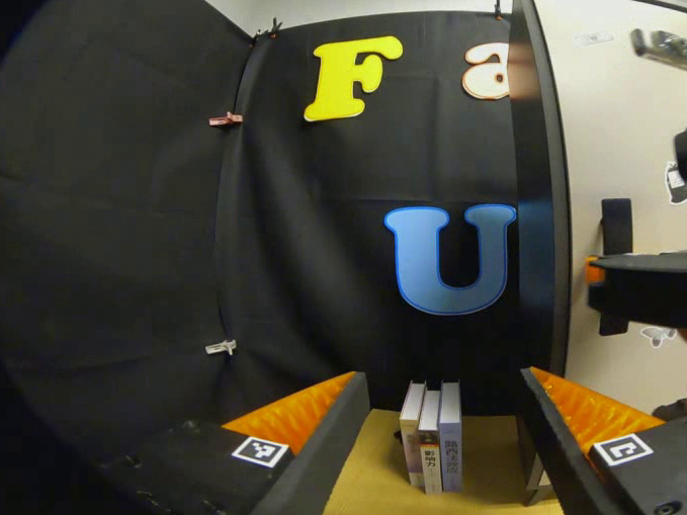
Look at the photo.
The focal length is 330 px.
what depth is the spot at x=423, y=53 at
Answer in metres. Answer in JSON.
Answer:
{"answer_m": 0.727}
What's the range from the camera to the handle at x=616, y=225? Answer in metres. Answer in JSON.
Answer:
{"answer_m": 0.210}
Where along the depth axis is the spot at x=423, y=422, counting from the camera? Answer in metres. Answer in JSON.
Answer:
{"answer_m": 0.442}
